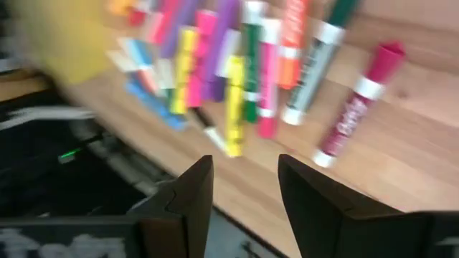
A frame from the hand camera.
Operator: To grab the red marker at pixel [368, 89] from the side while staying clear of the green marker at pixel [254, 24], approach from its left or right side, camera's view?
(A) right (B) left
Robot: A
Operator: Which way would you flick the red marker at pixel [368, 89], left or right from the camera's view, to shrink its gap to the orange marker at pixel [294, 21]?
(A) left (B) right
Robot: A
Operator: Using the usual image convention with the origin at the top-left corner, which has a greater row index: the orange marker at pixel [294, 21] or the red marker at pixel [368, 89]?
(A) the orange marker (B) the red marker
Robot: B
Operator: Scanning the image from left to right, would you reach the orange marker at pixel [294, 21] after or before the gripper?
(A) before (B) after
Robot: B
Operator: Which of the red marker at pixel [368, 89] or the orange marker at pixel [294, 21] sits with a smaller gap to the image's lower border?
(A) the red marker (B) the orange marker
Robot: A
